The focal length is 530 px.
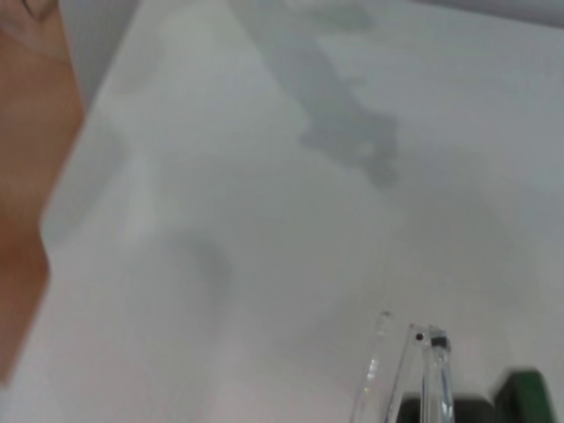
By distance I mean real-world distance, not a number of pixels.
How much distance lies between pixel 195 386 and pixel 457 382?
7.24 inches

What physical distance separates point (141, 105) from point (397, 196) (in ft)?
0.78

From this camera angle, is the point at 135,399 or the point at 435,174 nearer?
the point at 135,399

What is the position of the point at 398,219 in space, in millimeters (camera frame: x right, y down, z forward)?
(95, 6, 457)

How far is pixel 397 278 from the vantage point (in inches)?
16.54

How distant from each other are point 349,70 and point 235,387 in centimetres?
34.7

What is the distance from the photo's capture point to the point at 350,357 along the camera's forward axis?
374 millimetres

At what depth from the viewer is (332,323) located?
1.262 feet

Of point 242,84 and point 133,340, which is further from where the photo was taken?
point 242,84

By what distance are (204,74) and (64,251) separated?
0.728 feet

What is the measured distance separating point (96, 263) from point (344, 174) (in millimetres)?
221

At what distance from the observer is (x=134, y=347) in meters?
0.35

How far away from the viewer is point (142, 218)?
0.40m

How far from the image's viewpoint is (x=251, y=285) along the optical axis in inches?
15.25

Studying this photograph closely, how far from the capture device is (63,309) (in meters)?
0.35

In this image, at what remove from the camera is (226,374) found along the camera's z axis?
1.147 feet

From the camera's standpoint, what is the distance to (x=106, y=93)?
1.515ft

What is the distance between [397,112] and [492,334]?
0.768 feet

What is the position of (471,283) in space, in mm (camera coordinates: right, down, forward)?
(149, 57, 434)

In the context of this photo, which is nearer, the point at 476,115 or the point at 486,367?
the point at 486,367

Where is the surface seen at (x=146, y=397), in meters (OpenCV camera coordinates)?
(-0.087, 0.115, 0.333)
